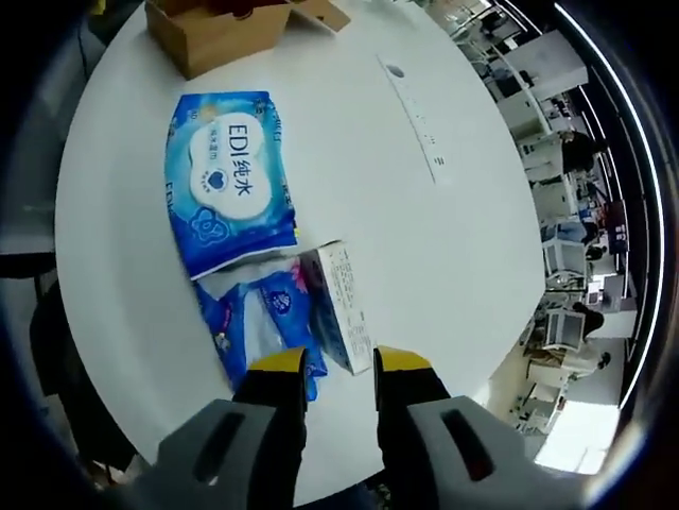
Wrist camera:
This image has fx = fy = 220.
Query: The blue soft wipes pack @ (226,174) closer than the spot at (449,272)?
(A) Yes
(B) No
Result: (A)
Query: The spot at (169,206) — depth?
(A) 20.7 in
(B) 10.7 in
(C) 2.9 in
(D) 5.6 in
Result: (D)
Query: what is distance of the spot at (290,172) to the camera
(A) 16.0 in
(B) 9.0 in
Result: (B)
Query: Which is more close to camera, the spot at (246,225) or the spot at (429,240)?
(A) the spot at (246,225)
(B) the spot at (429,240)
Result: (A)
